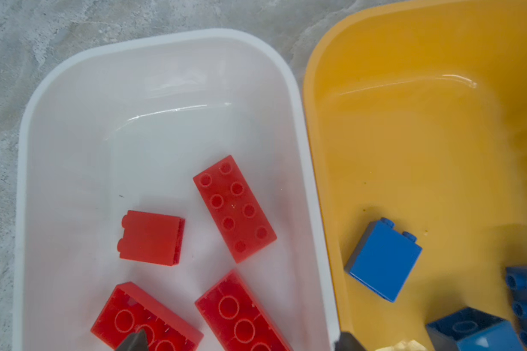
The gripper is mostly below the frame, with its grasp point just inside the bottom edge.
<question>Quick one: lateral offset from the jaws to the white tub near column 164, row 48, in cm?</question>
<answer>left 4.4</answer>
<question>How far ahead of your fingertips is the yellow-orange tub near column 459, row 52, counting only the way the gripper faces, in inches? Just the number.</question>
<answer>6.0</answer>
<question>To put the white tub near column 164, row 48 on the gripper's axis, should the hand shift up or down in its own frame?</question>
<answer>up</answer>
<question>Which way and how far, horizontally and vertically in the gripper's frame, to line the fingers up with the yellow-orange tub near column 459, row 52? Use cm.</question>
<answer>right 15.4 / up 7.4</answer>
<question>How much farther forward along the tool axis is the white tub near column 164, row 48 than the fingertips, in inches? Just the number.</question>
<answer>5.2</answer>
